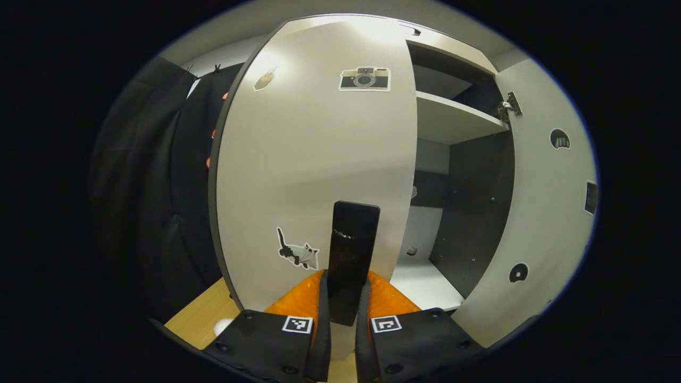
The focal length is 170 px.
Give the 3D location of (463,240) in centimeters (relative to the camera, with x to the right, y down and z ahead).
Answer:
(31.1, 13.3, 33.1)

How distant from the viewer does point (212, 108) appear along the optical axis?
566 millimetres

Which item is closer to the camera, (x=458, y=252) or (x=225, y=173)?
(x=225, y=173)

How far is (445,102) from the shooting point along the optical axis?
205 mm

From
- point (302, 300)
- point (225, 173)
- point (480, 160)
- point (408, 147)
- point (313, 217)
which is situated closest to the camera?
point (302, 300)

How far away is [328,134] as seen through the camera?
0.147 metres

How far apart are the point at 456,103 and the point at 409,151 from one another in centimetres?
21.1

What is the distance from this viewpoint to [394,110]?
0.423 ft

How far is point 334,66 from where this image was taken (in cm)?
14.1

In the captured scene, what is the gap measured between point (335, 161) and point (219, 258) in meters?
0.264

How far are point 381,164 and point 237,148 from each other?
0.177 metres

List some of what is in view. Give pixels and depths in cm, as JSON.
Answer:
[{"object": "white shelf", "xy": [452, 114], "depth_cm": 23.3}]

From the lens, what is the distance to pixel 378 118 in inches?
5.25

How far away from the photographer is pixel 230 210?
19.2 cm

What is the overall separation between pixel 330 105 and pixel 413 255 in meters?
0.555

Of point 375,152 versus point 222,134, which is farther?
point 222,134

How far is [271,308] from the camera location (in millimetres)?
71

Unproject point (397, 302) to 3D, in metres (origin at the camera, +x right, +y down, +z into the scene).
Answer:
(0.035, 0.075, 0.079)
